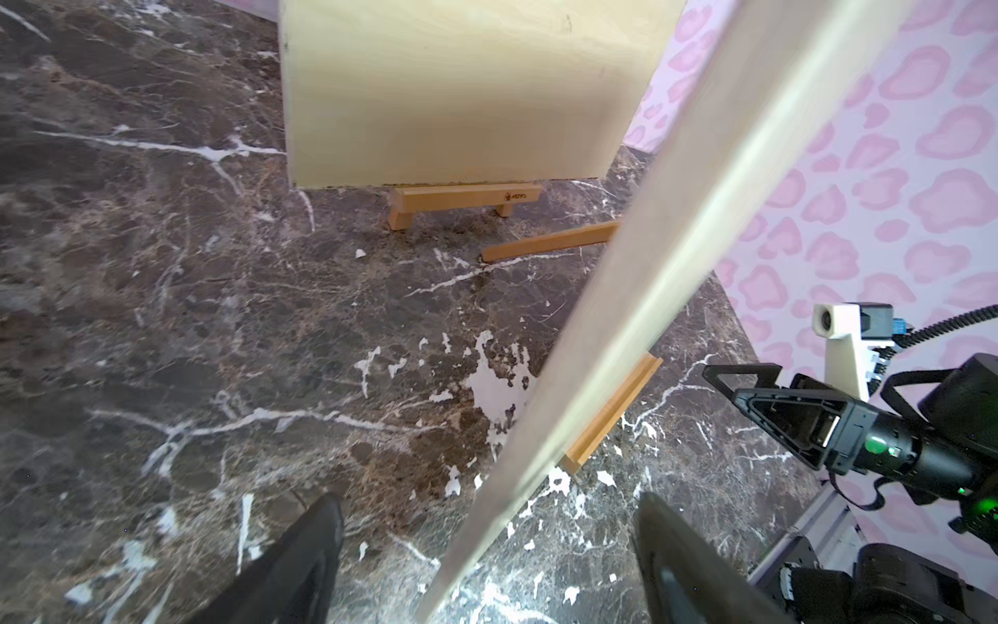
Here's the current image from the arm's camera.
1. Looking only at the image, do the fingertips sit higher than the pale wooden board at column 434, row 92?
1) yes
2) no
2) no
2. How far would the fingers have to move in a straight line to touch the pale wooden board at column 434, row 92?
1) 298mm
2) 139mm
1) 298mm
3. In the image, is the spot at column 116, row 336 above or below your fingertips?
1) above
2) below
1) above
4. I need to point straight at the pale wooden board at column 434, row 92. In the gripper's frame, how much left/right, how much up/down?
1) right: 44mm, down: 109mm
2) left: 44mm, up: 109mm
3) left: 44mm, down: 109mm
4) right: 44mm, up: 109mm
2) left: 44mm, up: 109mm
